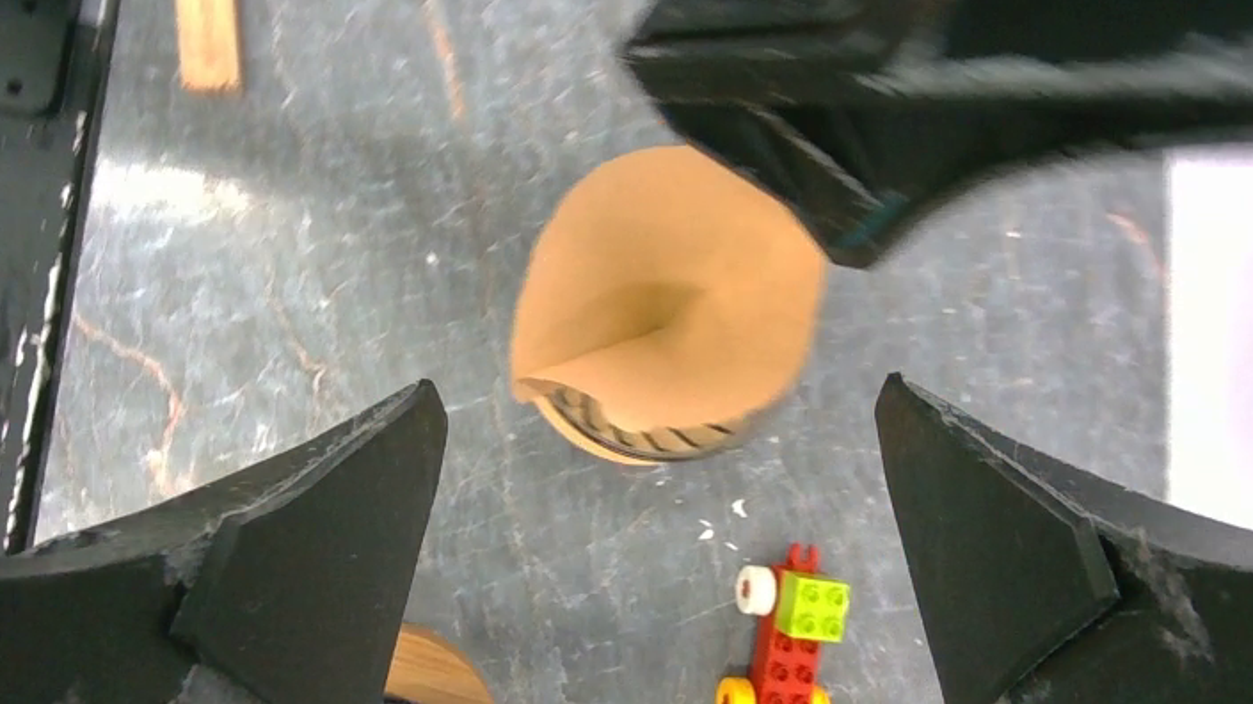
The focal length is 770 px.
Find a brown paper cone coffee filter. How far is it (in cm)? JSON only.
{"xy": [674, 274], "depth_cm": 32.5}
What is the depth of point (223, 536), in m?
0.077
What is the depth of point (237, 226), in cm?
38.5
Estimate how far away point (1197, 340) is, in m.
0.582
